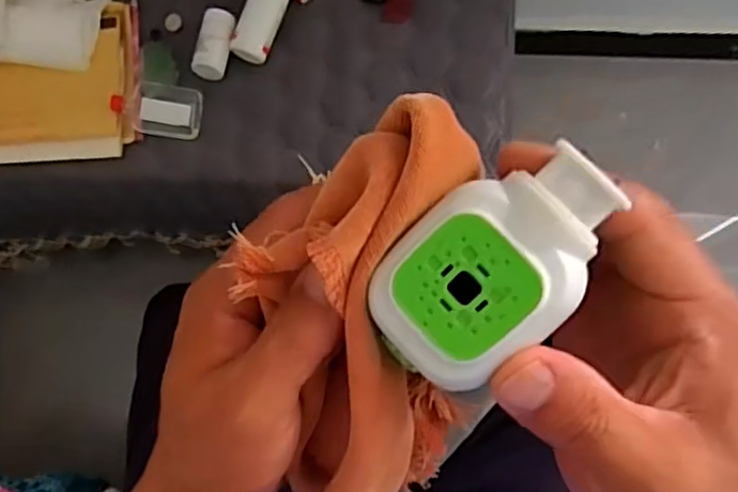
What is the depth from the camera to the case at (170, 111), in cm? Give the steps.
Edges: (139, 111), (202, 111)
Physical size across the view ≈ 6.5 cm
Size in the image = 202 - 139 = 63 px
Focal length ≈ 680 px
Depth = focal length × physical size / size in the image = 680 × 6.5 / 63 = 70.2 cm
